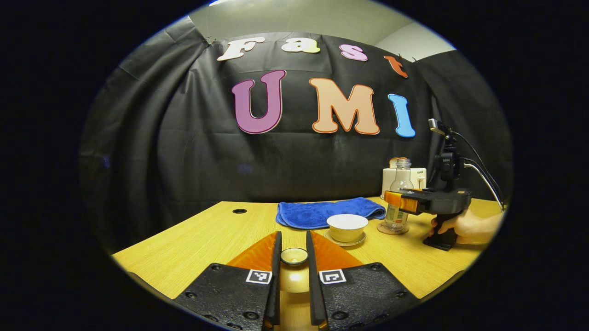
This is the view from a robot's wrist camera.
So how far away from us is the surface at <376, 183> in this picture in cm? Number only. 61.9
I'd like the distance from the camera to the surface at <255, 276>. In cm, please. Number only. 6.1
How far into the scene is the surface at <382, 185>, counting from the camera in cm? Number only. 60.5
Which one is less deep in the scene, the surface at <292, 90> or the surface at <314, 240>? surface at <314, 240>
